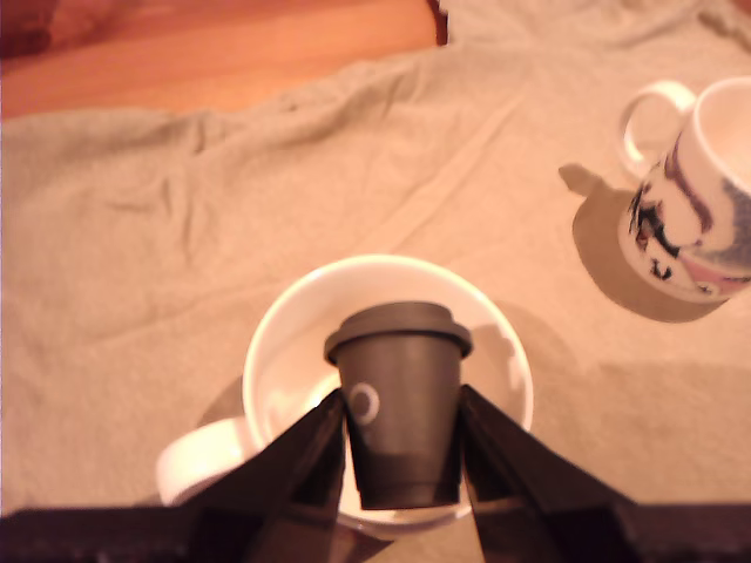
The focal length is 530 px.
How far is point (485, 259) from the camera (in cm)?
26.9
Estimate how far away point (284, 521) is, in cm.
7.9
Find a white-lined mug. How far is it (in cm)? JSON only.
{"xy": [684, 229], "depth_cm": 23.8}
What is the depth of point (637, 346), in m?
0.253
